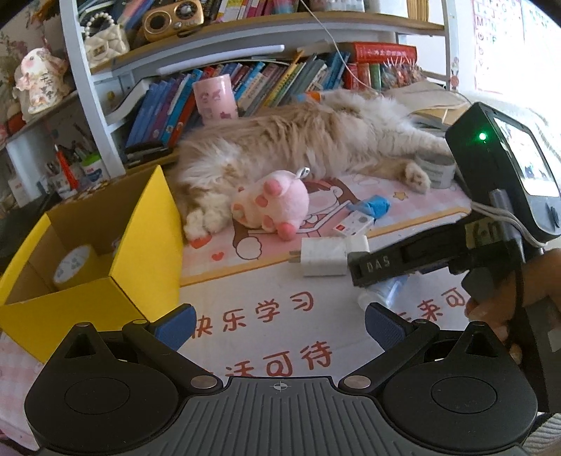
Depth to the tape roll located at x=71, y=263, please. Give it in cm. 32.0
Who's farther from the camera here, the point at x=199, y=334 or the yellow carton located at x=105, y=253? yellow carton located at x=105, y=253
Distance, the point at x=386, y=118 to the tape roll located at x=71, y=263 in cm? 60.6
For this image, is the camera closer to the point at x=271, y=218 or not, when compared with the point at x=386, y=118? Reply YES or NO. YES
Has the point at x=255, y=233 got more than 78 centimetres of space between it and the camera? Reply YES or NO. NO
